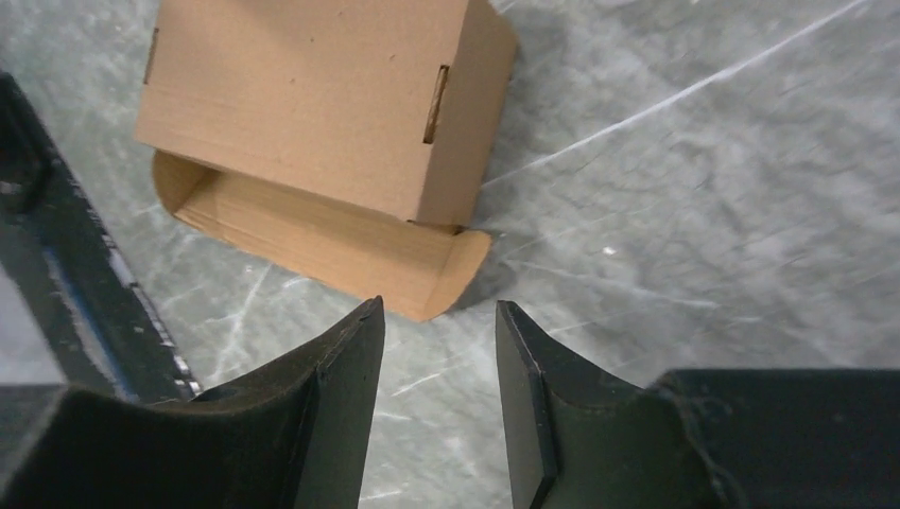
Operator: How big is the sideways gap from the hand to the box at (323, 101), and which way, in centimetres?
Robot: Left 5.2 cm
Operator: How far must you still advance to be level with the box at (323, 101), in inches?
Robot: 3.7 in
